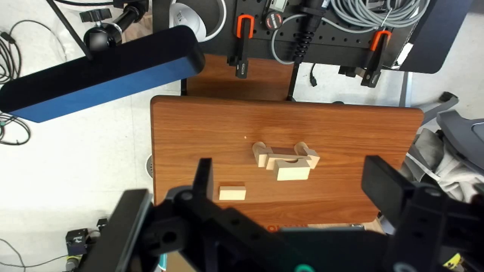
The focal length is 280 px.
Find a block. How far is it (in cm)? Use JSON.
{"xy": [293, 172], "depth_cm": 54.9}
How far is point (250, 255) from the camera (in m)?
0.076
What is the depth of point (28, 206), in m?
1.557
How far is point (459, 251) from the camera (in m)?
0.114
